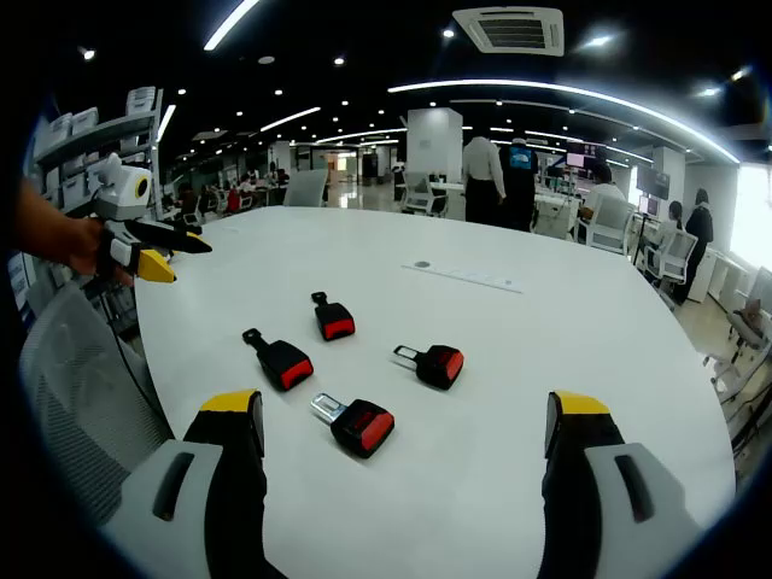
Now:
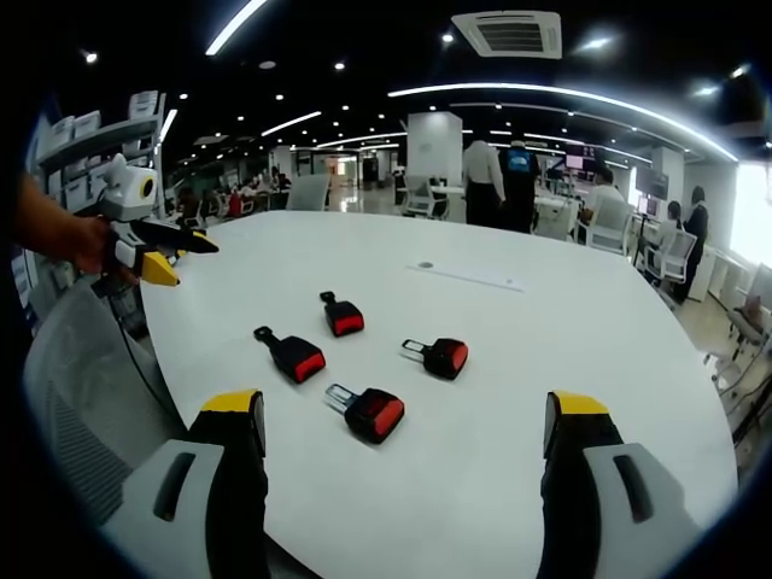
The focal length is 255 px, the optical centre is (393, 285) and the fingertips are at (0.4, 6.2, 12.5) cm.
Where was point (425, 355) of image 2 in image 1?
[418, 362]
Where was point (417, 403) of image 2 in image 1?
[409, 413]
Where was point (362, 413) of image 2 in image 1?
[348, 427]
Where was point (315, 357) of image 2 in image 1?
[302, 364]
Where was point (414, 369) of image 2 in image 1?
[406, 377]
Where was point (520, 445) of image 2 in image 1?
[515, 457]
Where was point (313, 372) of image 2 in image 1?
[299, 379]
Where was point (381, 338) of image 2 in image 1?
[373, 343]
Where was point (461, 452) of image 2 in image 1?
[453, 466]
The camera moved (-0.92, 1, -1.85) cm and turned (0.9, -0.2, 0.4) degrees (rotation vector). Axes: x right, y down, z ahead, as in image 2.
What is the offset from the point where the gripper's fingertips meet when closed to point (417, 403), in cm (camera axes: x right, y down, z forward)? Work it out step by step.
Match in image 1: (409, 413)
Lens distortion: too large to triangulate
Depth ≈ 27.0 cm
Right of the camera ≈ 2.8 cm
Down from the camera ≈ 13.6 cm
From the fingertips = (right, down, depth) - fingertips = (2.8, 13.6, 27.0) - (0.4, 6.2, 12.5) = (2.4, 7.4, 14.5) cm
If I closed now, would that point be between the fingertips? no
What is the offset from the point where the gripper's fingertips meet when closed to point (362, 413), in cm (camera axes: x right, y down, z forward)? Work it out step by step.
Match in image 1: (348, 427)
Lens distortion: too large to triangulate
Depth ≈ 22.8 cm
Right of the camera ≈ -3.1 cm
Down from the camera ≈ 12.6 cm
From the fingertips = (right, down, depth) - fingertips = (-3.1, 12.6, 22.8) - (0.4, 6.2, 12.5) = (-3.5, 6.4, 10.3) cm
If I closed now, would that point be between the fingertips? no
